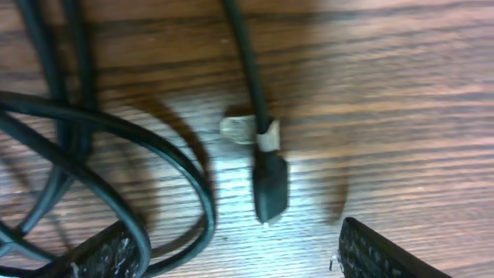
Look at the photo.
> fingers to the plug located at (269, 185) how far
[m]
approx 0.025 m
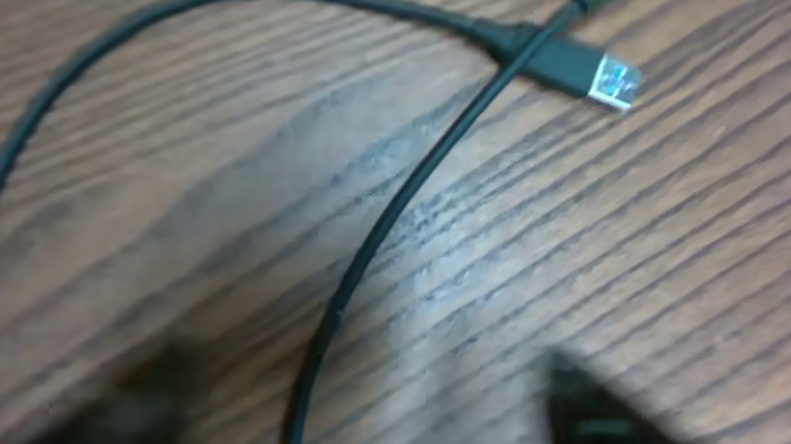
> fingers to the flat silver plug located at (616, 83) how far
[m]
approx 0.110 m
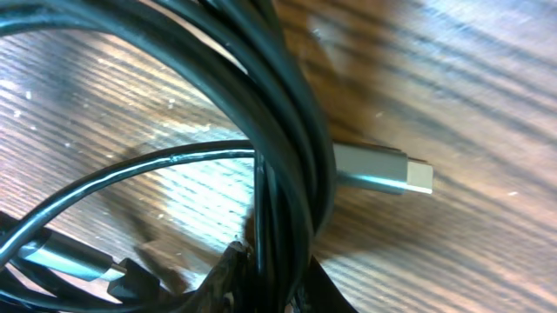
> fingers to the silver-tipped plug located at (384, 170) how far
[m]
approx 0.047 m
